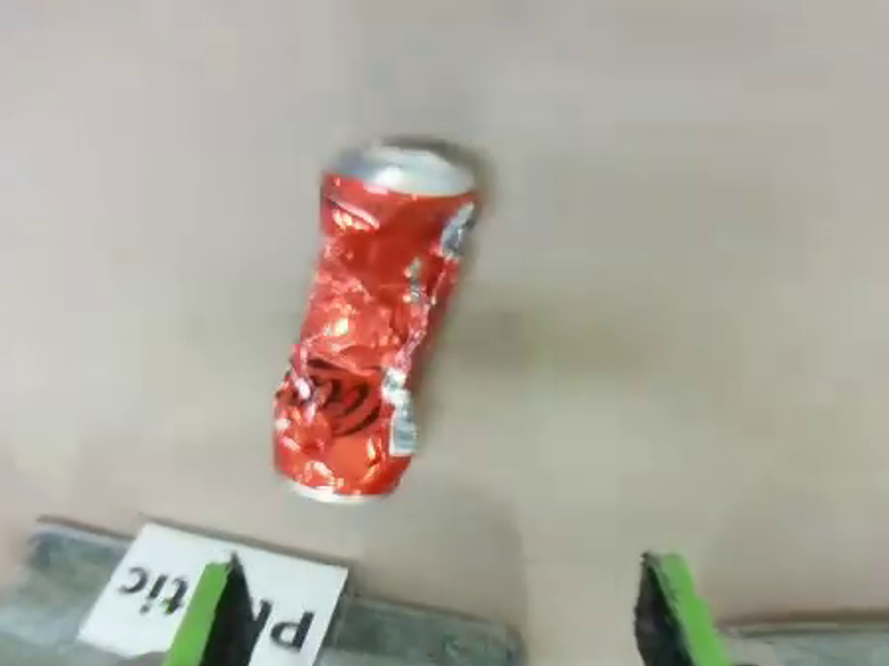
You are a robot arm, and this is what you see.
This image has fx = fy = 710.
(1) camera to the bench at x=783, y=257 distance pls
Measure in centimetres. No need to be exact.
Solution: About 24 centimetres
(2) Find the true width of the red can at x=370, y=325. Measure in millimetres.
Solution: About 48 millimetres
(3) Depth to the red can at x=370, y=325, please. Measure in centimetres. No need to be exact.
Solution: About 25 centimetres
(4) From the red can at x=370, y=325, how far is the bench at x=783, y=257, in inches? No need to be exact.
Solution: About 6 inches
